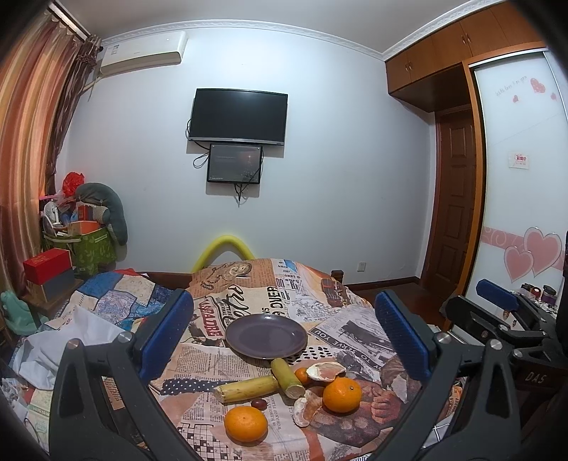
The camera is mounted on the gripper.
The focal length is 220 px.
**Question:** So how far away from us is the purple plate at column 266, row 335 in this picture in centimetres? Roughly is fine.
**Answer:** The camera is 50 centimeters from the purple plate at column 266, row 335.

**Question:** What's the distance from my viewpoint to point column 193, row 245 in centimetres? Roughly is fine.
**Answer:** Maybe 163 centimeters.

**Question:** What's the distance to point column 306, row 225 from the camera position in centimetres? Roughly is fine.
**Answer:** The camera is 182 centimeters from point column 306, row 225.

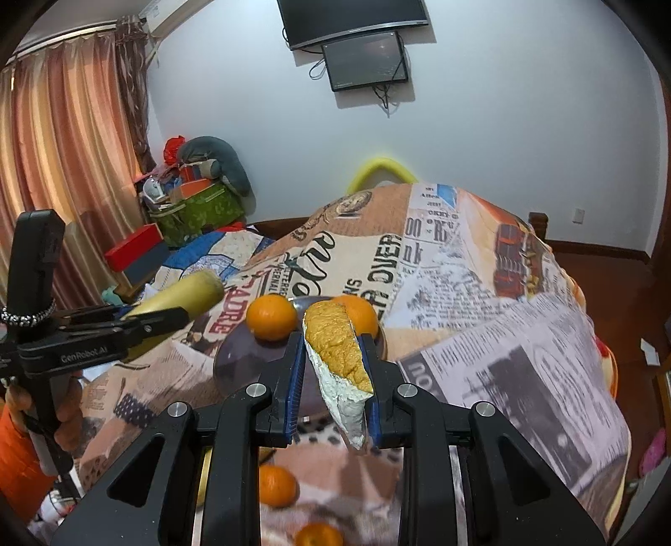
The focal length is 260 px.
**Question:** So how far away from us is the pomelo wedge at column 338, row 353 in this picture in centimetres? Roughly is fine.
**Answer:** The camera is 10 centimeters from the pomelo wedge at column 338, row 353.

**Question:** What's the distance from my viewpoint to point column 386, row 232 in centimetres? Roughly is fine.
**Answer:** Maybe 48 centimeters.

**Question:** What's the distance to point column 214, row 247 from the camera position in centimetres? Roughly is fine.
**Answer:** The camera is 101 centimeters from point column 214, row 247.

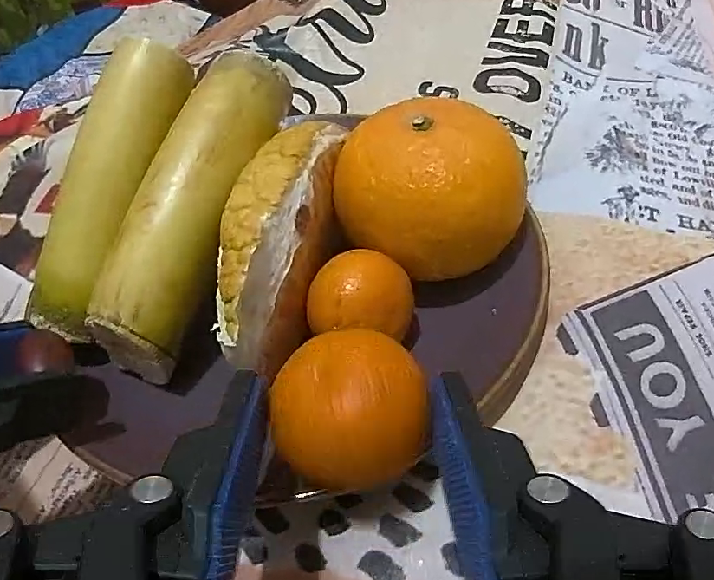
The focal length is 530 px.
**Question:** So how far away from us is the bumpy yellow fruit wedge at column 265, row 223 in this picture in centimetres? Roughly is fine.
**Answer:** The camera is 14 centimeters from the bumpy yellow fruit wedge at column 265, row 223.

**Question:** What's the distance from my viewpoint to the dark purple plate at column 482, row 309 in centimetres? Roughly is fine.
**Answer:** Maybe 17 centimeters.

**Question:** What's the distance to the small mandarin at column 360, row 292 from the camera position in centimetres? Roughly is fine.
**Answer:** The camera is 15 centimeters from the small mandarin at column 360, row 292.

